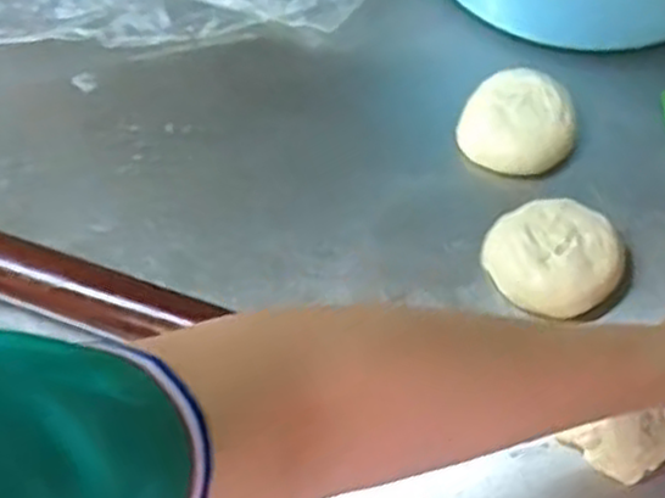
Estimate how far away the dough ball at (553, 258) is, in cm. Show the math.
Edges: (480, 258), (625, 258)
Actual size ≈ 9.6 cm
Size in the image = 625 − 480 = 145 px
Focal length ≈ 900 px
Depth = focal length × actual size / size in the image = 900 × 9.6 / 145 = 59.6 cm
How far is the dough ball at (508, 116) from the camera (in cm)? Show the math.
Edges: (457, 123), (576, 122)
Actual size ≈ 8.7 cm
Size in the image = √((576 − 457)² + (123 − 122)²) = 119 px
Depth = focal length × actual size / size in the image = 900 × 8.7 / 119 = 65.8 cm
